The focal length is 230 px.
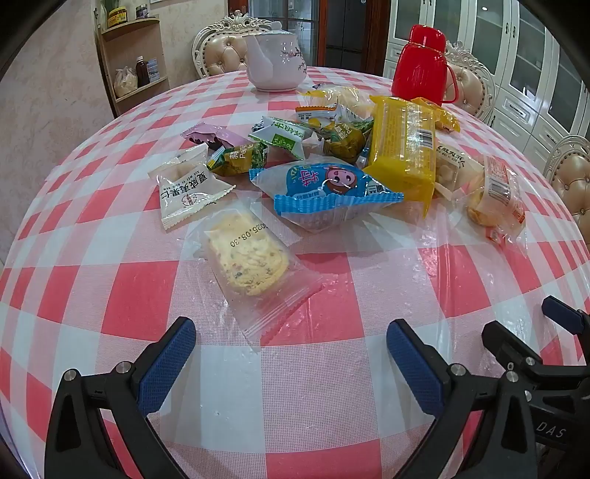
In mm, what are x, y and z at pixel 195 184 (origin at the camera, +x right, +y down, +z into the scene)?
(-79, -58, 170)

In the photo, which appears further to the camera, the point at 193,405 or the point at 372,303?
the point at 372,303

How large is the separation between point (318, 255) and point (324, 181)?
0.047m

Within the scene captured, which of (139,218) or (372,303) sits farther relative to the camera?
(139,218)

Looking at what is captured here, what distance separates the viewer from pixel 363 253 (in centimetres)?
14.4

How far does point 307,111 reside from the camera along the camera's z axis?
7.63 inches

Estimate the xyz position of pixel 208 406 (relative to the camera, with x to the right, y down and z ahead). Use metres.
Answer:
(-0.041, 0.076, 0.089)

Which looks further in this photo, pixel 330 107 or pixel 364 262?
pixel 330 107

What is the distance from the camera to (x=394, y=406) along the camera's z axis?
0.087 m

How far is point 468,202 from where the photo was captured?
0.165 metres

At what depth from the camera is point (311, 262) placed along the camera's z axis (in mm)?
140

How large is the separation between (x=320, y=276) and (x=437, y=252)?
0.306 feet

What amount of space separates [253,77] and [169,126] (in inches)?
7.69

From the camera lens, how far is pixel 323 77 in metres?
0.512

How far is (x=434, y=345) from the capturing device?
0.105 meters

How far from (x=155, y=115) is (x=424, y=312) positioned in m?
0.550

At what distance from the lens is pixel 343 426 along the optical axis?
83mm

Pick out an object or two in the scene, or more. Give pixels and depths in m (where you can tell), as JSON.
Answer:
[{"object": "blue pig-print pack", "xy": [325, 188], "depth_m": 0.123}, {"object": "wooden shelf", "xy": [133, 59]}, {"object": "white teapot", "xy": [275, 63], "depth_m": 0.318}, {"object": "clear-wrapped cracker", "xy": [251, 264]}, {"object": "red-and-white checked table", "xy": [295, 387], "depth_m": 0.097}, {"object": "long yellow pack", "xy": [404, 147], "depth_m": 0.146}]
